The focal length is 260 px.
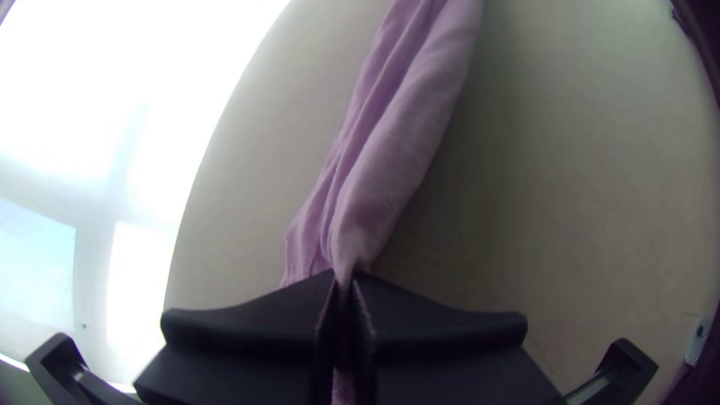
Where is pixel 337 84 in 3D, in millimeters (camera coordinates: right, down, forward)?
(-4, -122, 237)

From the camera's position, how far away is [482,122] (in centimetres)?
13.9

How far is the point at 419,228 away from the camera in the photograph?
14.9cm

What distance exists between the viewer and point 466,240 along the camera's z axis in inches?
5.11

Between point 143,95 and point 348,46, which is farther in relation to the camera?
point 143,95

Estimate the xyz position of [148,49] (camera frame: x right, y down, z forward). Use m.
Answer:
(-0.438, -0.358, 0.379)

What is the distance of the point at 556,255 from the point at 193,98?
2.202 ft

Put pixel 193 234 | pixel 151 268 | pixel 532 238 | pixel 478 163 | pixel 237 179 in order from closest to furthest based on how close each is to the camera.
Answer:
pixel 532 238 < pixel 478 163 < pixel 237 179 < pixel 193 234 < pixel 151 268

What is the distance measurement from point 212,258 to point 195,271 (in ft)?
0.20

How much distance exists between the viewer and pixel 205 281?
298mm

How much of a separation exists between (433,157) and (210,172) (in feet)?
1.17

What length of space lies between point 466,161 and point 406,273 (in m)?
0.08

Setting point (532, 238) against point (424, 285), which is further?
point (424, 285)

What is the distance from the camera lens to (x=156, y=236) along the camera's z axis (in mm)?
498

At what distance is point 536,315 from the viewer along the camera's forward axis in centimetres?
9.4

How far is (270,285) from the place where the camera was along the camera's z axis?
0.708 ft

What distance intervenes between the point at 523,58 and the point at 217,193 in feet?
1.26

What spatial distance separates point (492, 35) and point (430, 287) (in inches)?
7.62

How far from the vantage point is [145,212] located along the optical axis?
0.47 m

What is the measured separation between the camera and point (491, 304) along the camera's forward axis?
111 mm

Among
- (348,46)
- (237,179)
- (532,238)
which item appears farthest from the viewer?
(237,179)

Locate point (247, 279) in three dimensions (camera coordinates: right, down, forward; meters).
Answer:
(-0.095, 0.072, 0.240)

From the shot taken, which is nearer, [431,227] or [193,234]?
[431,227]
